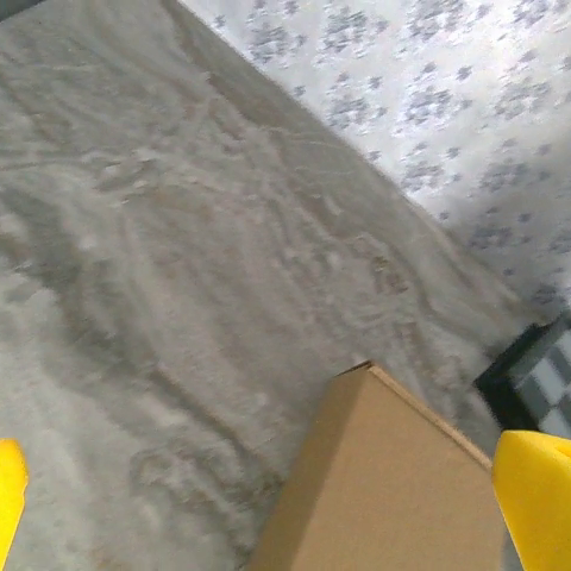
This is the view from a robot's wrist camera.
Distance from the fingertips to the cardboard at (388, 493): 0.273 meters.
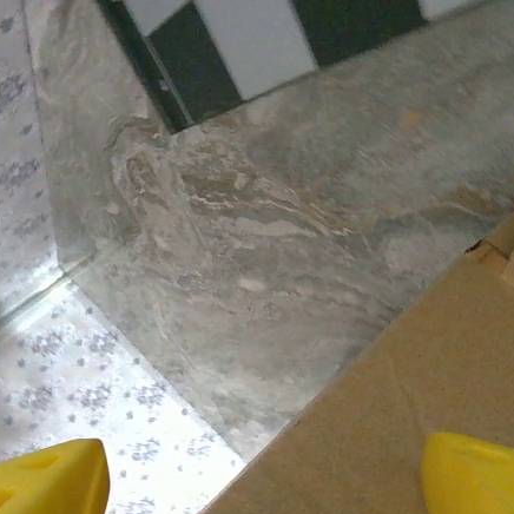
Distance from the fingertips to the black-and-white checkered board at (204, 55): 0.152 meters.
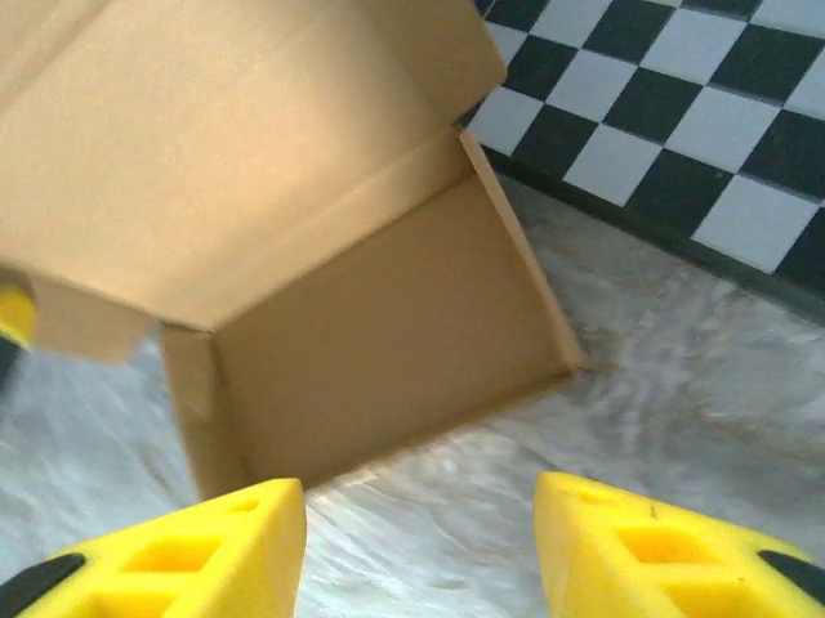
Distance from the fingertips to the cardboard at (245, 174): 0.243 meters.
